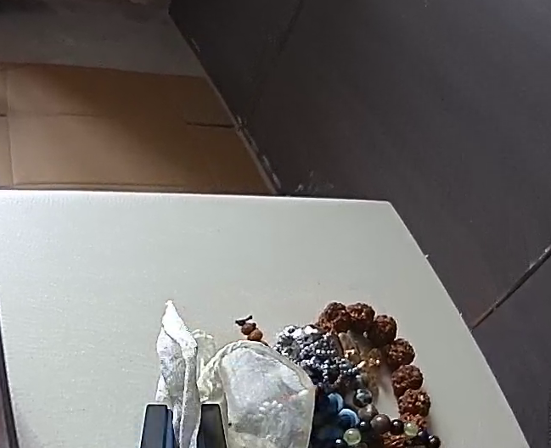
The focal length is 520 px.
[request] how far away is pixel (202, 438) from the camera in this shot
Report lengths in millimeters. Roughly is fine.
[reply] 105mm.
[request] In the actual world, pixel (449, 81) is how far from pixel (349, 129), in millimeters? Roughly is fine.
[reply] 241mm.
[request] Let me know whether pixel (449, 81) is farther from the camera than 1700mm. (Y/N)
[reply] N.
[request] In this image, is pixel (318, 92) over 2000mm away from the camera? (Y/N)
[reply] N.
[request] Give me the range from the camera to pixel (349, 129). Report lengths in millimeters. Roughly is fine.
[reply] 967mm.
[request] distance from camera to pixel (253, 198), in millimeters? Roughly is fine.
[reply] 359mm.
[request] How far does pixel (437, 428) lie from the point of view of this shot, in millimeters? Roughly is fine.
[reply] 285mm.
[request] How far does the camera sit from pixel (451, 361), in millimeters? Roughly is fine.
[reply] 329mm.
